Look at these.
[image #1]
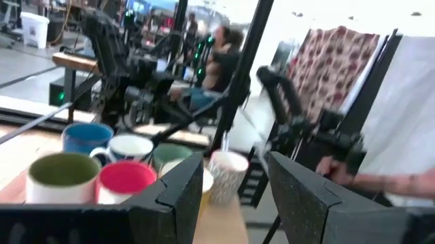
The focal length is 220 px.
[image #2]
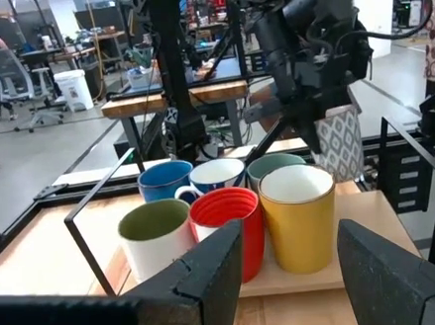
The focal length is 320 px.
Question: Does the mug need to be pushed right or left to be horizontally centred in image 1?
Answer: right

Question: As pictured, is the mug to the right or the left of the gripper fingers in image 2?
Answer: right

